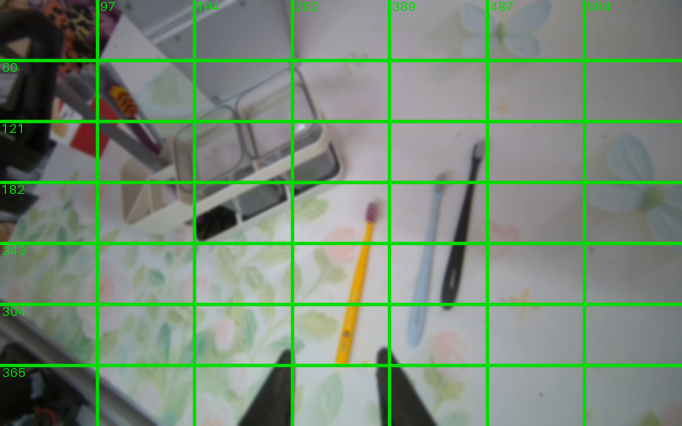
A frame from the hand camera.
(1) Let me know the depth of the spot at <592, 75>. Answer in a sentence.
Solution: The spot at <592, 75> lies at roughly 276 millimeters from the camera.
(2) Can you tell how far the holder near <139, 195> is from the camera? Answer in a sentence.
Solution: The holder near <139, 195> lies at roughly 252 millimeters from the camera.
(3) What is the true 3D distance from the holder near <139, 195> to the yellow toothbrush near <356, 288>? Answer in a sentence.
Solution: The Euclidean distance from the holder near <139, 195> to the yellow toothbrush near <356, 288> measures 254 millimeters.
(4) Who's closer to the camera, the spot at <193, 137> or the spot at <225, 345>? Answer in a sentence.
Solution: Comparing the spot at <193, 137> with the spot at <225, 345>, the nearer to the camera is the spot at <193, 137>.
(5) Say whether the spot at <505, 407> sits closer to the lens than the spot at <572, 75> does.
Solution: yes
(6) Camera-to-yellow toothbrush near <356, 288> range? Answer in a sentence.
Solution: From where the picture was taken, the yellow toothbrush near <356, 288> is about 281 millimeters away.
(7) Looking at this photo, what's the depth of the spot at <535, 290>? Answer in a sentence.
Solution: In this image, the depth of the spot at <535, 290> is roughly 245 millimeters.
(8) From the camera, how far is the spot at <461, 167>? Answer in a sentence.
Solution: Looking through the camera, the spot at <461, 167> is about 289 millimeters away.
